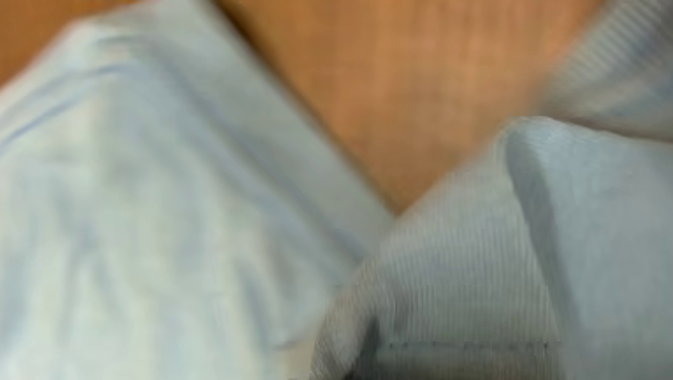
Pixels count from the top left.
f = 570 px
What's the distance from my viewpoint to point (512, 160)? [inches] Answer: It's 4.3 inches away.
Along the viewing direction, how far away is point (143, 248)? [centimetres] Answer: That's 16.2 centimetres.
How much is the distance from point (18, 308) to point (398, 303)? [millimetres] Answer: About 146 millimetres apart.
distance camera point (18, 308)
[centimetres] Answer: Point (18, 308) sits about 19.5 centimetres away.
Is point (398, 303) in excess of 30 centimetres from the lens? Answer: no
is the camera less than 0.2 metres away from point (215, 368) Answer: yes
